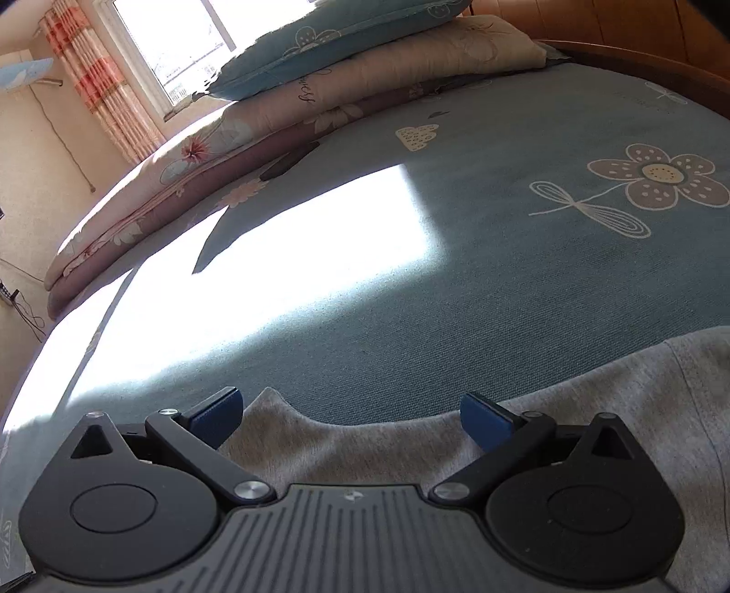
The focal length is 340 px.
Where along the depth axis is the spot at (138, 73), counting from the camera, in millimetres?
1662 millimetres

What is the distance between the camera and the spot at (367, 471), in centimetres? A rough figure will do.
15 centimetres

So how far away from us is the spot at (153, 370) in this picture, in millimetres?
338 millimetres

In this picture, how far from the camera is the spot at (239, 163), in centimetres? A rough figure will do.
77 centimetres

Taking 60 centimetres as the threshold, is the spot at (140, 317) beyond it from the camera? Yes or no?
no

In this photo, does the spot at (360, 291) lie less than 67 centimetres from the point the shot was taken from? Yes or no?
yes

